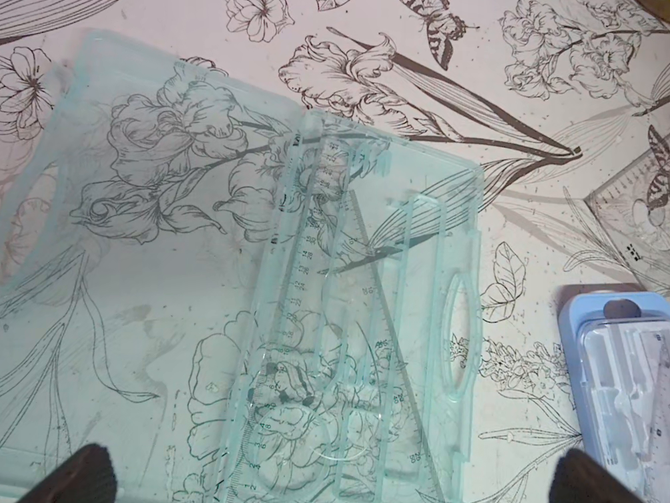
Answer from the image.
Exercise: find the lateral displacement from the fingertips to the open case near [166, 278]. Measure in cm. Digits only. Positive means right. -> -10.4
Teleop check — nudging the hand 8.6 cm forward, would it still be short of the open case? Yes or no? -> yes
Would a 60 cm advance of the TCP along its approach vector fall short of the set square? Yes or no? -> no
left or right of the jaws: the set square -> right
